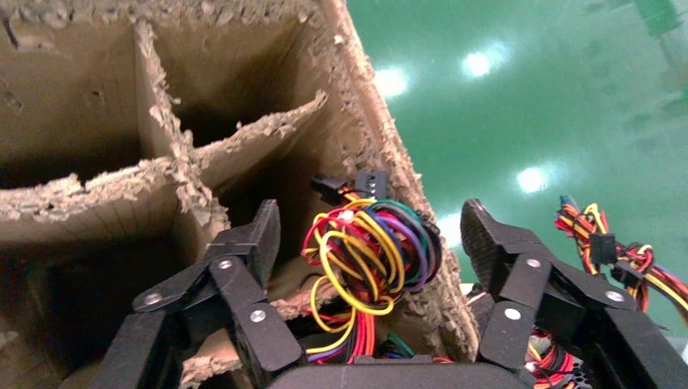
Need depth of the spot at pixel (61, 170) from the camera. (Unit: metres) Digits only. 0.310
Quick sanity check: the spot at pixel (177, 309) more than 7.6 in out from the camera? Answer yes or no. no
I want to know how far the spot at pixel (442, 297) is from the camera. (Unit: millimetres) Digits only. 194
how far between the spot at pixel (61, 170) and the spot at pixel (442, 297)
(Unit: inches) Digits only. 13.2
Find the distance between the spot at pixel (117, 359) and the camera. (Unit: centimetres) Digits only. 7.6
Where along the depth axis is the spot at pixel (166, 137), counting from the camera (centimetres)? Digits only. 16.9
